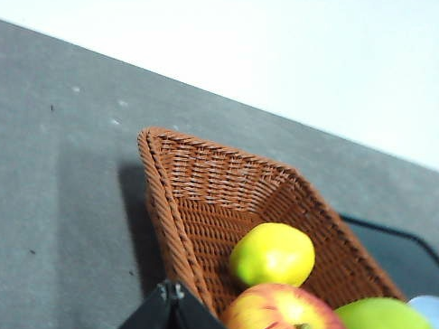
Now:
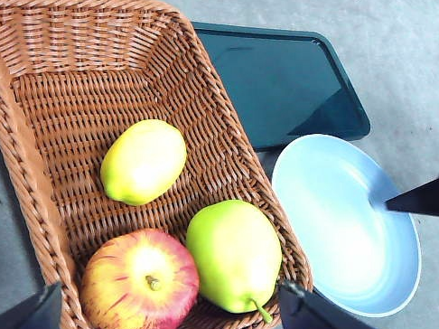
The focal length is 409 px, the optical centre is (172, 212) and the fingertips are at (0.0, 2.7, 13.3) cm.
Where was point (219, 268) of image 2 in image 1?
out of view
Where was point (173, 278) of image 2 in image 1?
[326, 328]
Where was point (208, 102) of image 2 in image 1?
[328, 233]
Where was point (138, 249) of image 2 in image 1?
[284, 292]
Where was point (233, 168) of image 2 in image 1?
[363, 288]
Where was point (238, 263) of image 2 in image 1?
out of view
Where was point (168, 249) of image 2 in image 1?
[316, 303]
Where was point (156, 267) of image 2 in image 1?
[304, 319]
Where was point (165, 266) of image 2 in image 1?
[315, 317]
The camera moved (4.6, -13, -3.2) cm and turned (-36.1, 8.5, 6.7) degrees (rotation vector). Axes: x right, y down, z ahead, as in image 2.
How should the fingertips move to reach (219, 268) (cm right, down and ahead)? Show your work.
In image 1: out of view, so can't triangulate
Estimated depth ≈ 27.9 cm
Right of the camera = (x − centre x) × depth / focal length = (219 − 172) × 27.9 / 409 = 3.2 cm
Down from the camera = (y − centre y) × depth / focal length = (268 − 212) × 27.9 / 409 = 3.8 cm
Offset = (right, down, depth) − fingertips = (3.2, 3.8, 27.9) − (0.0, 2.7, 13.3) = (3.2, 1.1, 14.6) cm
Between the fingers? no
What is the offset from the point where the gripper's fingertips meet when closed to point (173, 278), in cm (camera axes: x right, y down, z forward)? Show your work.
In image 1: (326, 328)
Lens distortion: small
Corrected for the turn = (326, 328) rotated by (36.1, -8.5, -6.7) degrees = (259, 46)
Disparity in y = 46 − 278 = -232 px
Pixels from centre = 46 − 212 = -166 px
Depth = (focal length × move down − pixels from centre × move ahead) / disparity = (409 × (-13) − (-166) × (-3.2)) / (-232) = (-5317 − 531.2) / (-232) = -5848.2 / (-232) = 25.2 cm
Right of the camera = (x − centre x) × depth / focal length = (173 − 172) × 25.2 / 409 = 0.1 cm
Down from the camera = (y − centre y) × depth / focal length = (278 − 212) × 25.2 / 409 = 4.1 cm
Offset = (right, down, depth) − fingertips = (0.1, 4.1, 25.2) − (0.0, 2.7, 13.3) = (0.1, 1.4, 11.9) cm
Between the fingers? no
